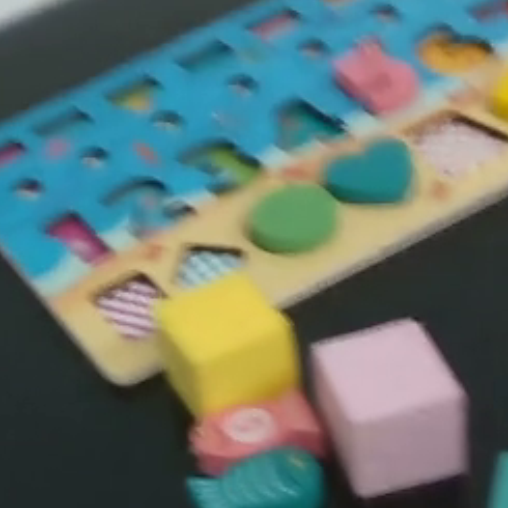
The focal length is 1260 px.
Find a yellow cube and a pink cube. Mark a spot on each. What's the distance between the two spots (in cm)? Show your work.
Yellow cube: at (224, 345), depth ≈ 41.1 cm
Pink cube: at (390, 405), depth ≈ 37.5 cm
Offset in the image plane ≈ 4.9 cm
Depth offset = 41.1 - 37.5 = 3.6 cm
Straight-line distance = sqrt(offset in the image plane^2 + depth offset^2) = sqrt(4.9^2 + 3.6^2) = 6.1 cm
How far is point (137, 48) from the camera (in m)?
0.616
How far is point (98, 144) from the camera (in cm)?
56.0
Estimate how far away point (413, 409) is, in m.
0.374
